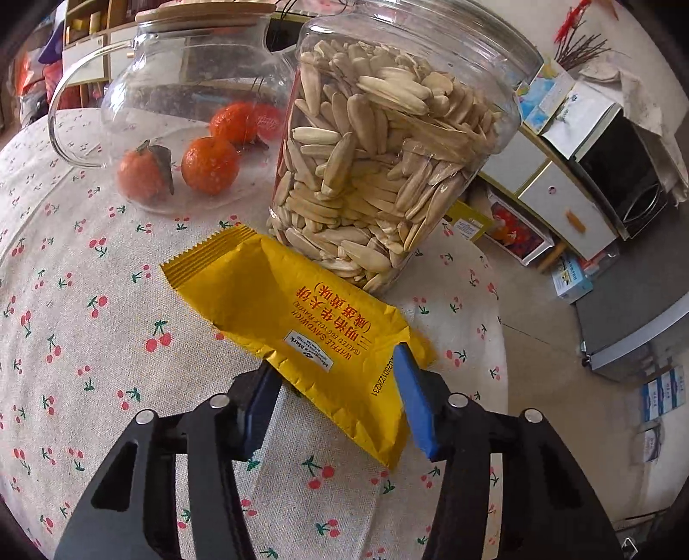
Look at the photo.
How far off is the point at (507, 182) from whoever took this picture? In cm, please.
59.5 centimeters
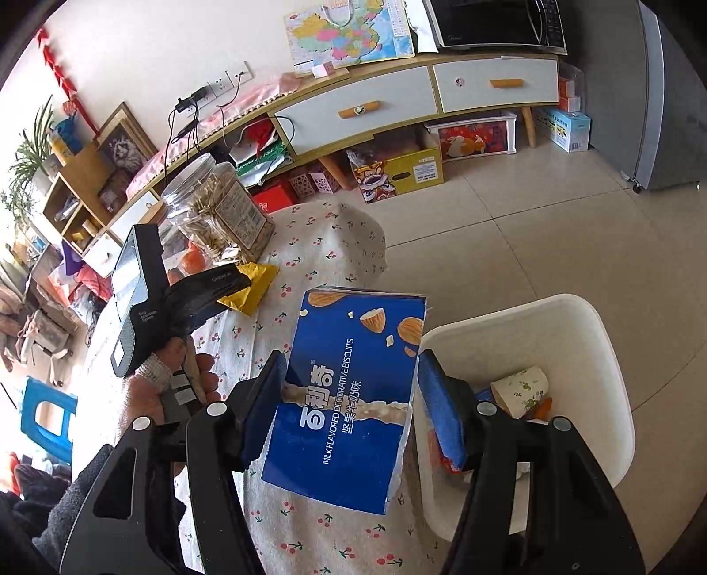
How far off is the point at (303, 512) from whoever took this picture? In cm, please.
16.1 centimeters
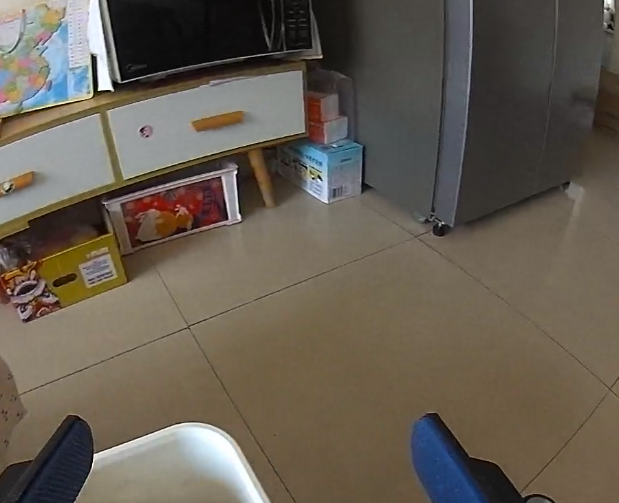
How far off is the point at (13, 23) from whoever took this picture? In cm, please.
72.9 centimeters
